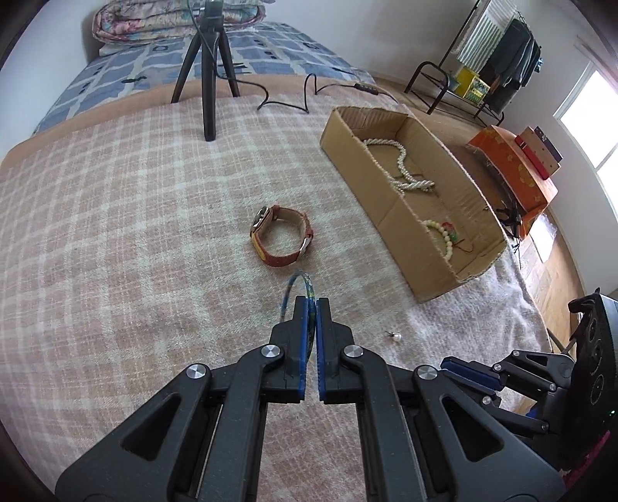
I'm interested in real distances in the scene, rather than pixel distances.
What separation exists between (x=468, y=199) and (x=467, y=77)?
2.063 m

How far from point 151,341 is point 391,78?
7.668ft

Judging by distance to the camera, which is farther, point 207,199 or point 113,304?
point 207,199

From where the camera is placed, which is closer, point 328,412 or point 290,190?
point 328,412

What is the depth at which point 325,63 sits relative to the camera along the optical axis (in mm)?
614

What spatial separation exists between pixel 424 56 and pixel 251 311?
7.993 feet

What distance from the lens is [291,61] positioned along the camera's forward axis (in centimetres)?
54.3

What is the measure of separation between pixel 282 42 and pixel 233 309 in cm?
96.7

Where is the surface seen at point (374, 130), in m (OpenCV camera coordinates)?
(0.103, -0.181, 0.341)

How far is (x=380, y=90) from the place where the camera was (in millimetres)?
539

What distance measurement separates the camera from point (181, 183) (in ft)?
0.756

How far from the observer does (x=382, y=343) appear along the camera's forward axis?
20.5cm

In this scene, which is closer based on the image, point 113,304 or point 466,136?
point 113,304

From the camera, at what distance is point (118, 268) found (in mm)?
168

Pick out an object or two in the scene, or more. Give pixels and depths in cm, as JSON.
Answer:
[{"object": "red-strapped watch", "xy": [281, 239], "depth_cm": 23.0}, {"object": "open cardboard box", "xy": [390, 216], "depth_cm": 23.7}, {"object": "black tripod", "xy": [209, 77], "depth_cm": 23.3}]

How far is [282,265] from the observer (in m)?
0.213

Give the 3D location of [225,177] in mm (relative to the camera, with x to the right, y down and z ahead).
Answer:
(-95, -75, 250)

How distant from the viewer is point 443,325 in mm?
232
